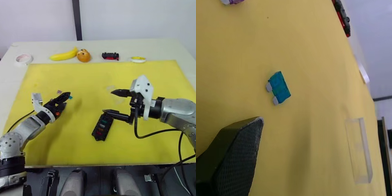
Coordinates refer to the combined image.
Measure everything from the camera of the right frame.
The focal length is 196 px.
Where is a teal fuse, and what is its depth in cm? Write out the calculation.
Position in the image: (278, 87)
Edges: (272, 76), (282, 102)
Size in pixels = √((282 - 272)² + (102 - 76)²) = 28 px
Real size ≈ 1.8 cm
Depth = focal length · real size / size in pixels = 196 · 1.8 / 28 = 12.6 cm
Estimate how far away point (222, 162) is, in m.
0.06
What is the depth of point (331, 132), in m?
0.21
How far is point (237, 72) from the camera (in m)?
0.10
